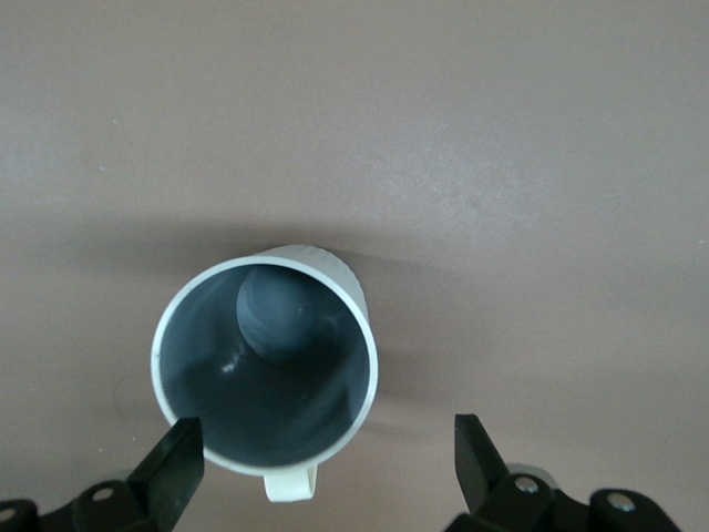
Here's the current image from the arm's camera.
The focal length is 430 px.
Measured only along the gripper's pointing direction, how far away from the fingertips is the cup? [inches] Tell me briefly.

I'd say 3.3in.

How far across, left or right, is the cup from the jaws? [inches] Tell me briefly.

Close to 1.7in left.

